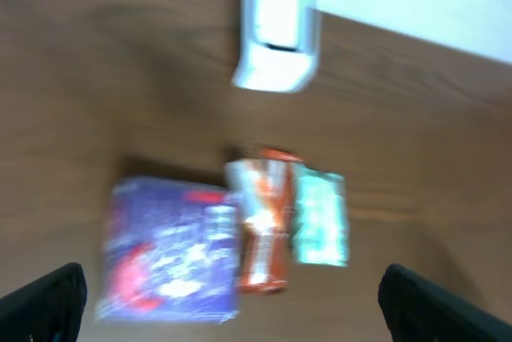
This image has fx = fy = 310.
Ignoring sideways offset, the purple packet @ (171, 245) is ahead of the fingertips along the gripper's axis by 0.152 metres.
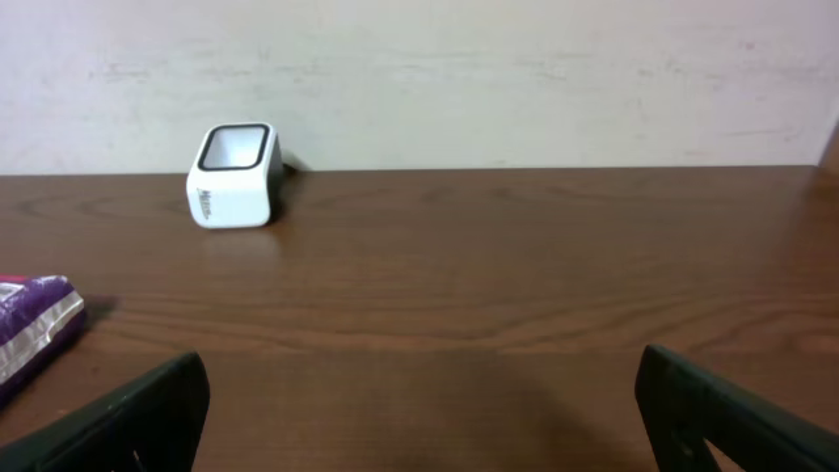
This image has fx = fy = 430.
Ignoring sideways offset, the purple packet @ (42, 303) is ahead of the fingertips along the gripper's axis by 0.185 metres.
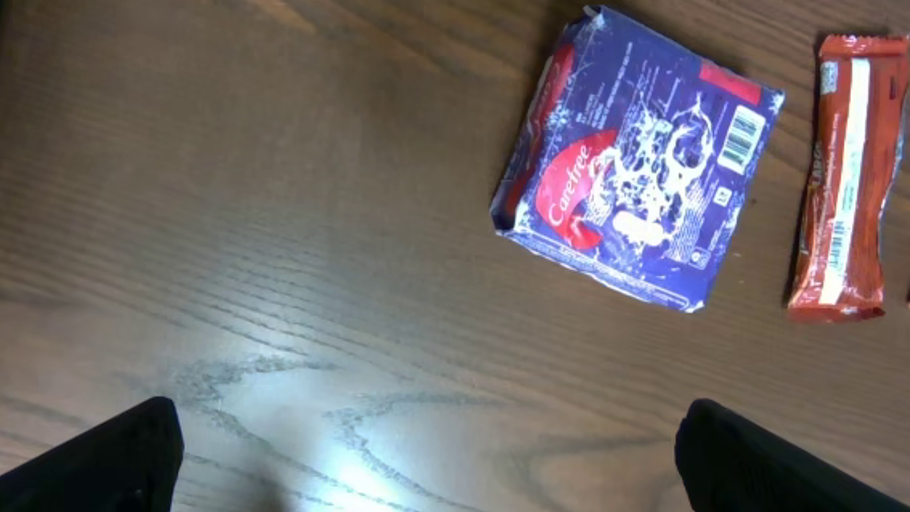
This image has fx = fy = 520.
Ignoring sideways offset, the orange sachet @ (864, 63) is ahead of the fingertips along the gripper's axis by 0.265 metres.
